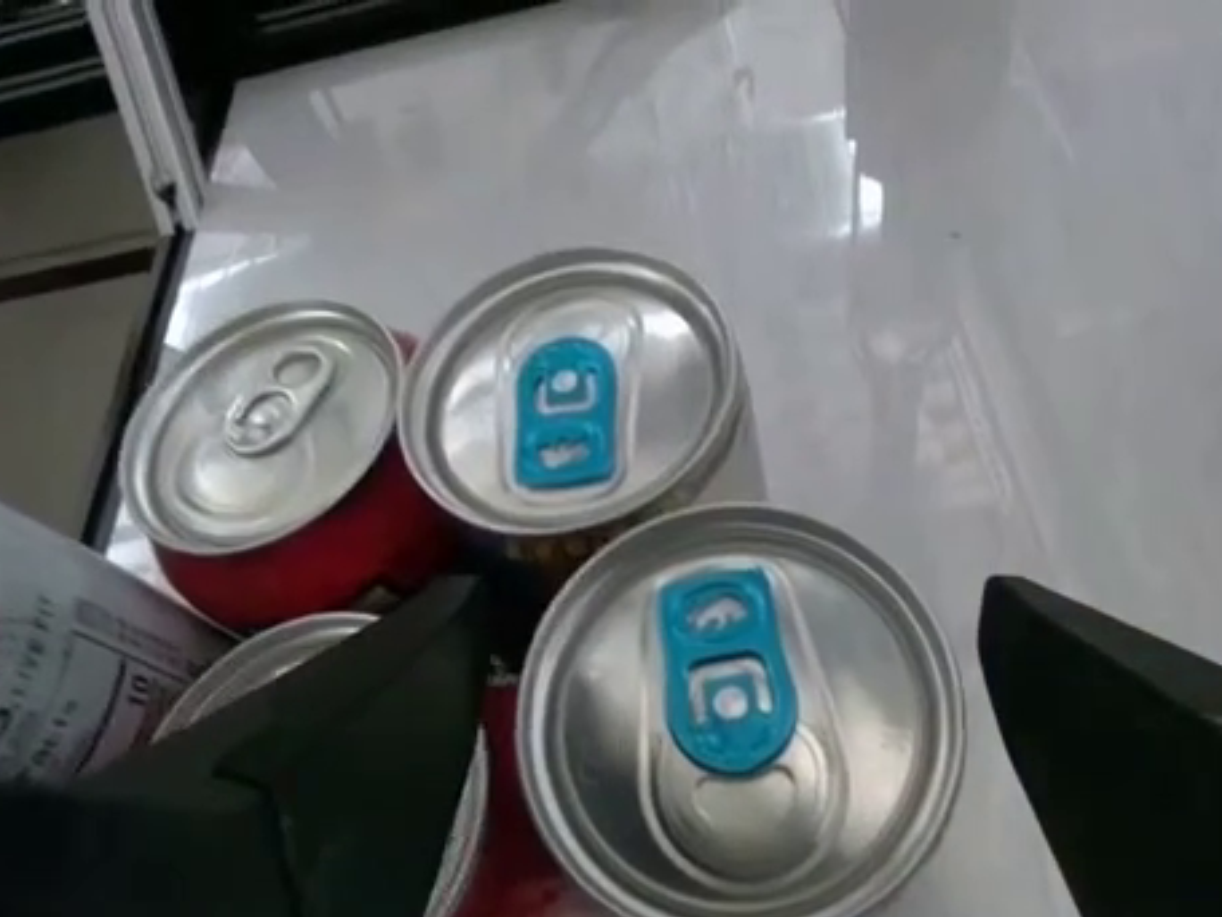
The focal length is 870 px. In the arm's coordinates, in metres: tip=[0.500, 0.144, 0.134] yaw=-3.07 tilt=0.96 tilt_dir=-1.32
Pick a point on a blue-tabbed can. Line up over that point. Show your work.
Blue-tabbed can: at (732, 711)
Where the gripper would land: (737, 628)
Error right in the image ≈ -0.001 m
Error up in the image ≈ -0.012 m
Image right, in the arm's axes = (cos(yaw), sin(yaw)) = (cos(-3.07), sin(-3.07)) = (-0.997, -0.072)
Image up, in the arm's axes = (-sin(yaw), cos(yaw)) = (0.072, -0.997)
Move = error right × image right + error up × image up = -0.001 × (-0.997, -0.072) + (-0.012) × (0.072, -0.997) = (0.000, 0.012) m
Goal = tip + move = (0.500, 0.144) + (0.000, 0.012) = (0.500, 0.156) m
Length of the move = √(0.000² + 0.012²) = 0.012 m
Already lined up (within 0.02 m)? 0.012 < 0.02, so yes
